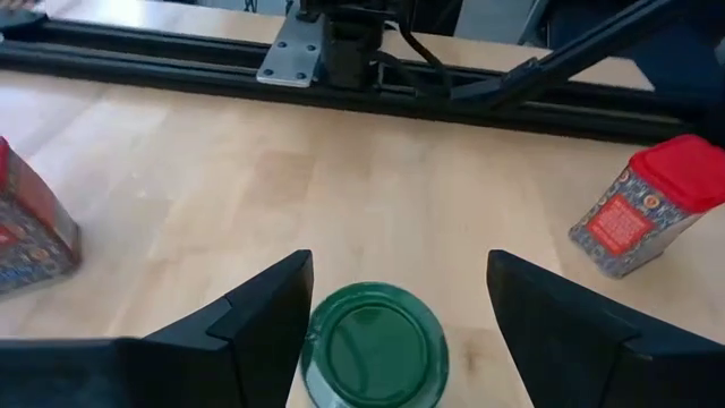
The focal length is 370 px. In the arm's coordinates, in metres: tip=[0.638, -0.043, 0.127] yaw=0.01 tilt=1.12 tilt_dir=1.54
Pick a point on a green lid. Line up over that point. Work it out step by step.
Green lid: at (374, 363)
Spot straight below the gripper: (395, 287)
Gap right in the picture ≈ -0.006 m
Gap up in the picture ≈ -0.023 m
Picture right, in the arm's axes = (cos(yaw), sin(yaw)) = (cos(0.01), sin(0.01)) = (1.000, 0.010)
Picture up, in the arm's axes = (-sin(yaw), cos(yaw)) = (-0.010, 1.000)
Move = gap right * picture right + gap up * picture up = -0.006 * (1.000, 0.010) + (-0.023) * (-0.010, 1.000) = (-0.006, -0.023) m
Goal = tip + move = (0.638, -0.043) + (-0.006, -0.023) = (0.632, -0.066) m
Length of the move = sqrt((-0.006)^2 + (-0.023)^2) = 0.024 m
Lined up to begin with (within 0.02 m)? 0.024 >= 0.02, so no
